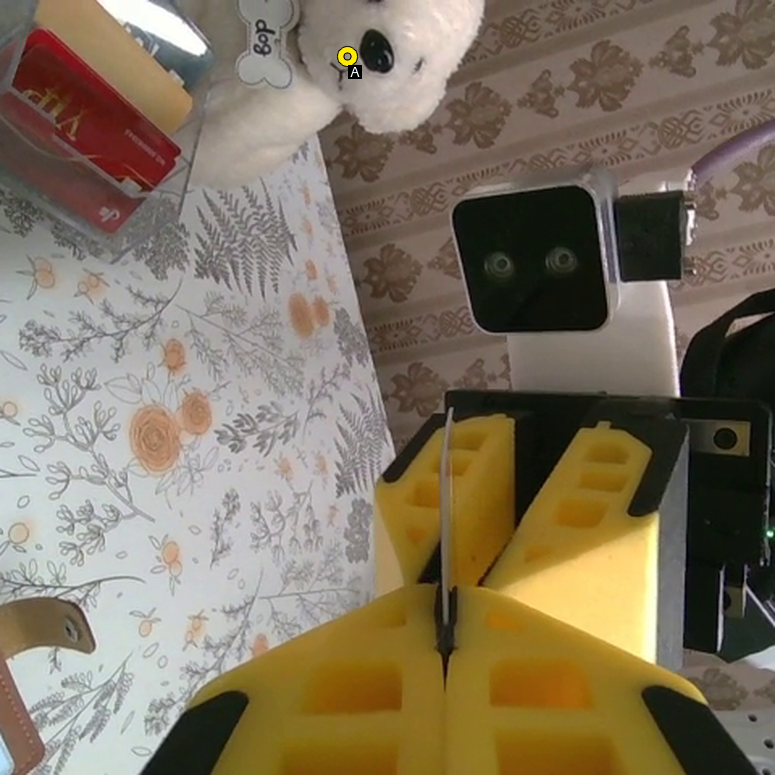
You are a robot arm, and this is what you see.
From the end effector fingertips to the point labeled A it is 34.2 cm.
